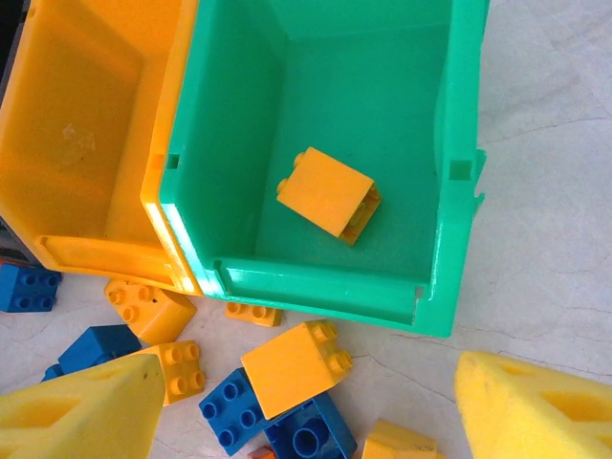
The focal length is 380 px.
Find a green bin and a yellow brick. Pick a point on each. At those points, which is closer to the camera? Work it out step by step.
Green bin: pixel (461, 115), depth ≈ 12.4 cm
Yellow brick: pixel (327, 194), depth ≈ 17.9 cm
Comparison: 12.4 < 17.9
Closer to the camera: green bin
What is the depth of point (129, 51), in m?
0.26
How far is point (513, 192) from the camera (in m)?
0.18
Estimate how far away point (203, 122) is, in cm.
16.6
